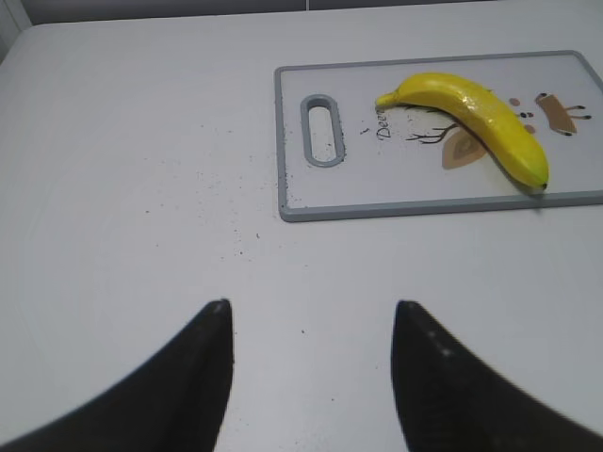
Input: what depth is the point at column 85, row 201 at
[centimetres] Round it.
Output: 45 cm.
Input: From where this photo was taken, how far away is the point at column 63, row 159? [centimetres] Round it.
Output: 49 cm.
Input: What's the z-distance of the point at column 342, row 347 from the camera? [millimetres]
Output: 343 mm.
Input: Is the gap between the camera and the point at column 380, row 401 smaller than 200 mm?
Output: No.
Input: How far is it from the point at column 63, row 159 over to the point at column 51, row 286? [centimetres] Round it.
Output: 16 cm.
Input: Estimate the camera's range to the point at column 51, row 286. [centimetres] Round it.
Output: 39 cm.
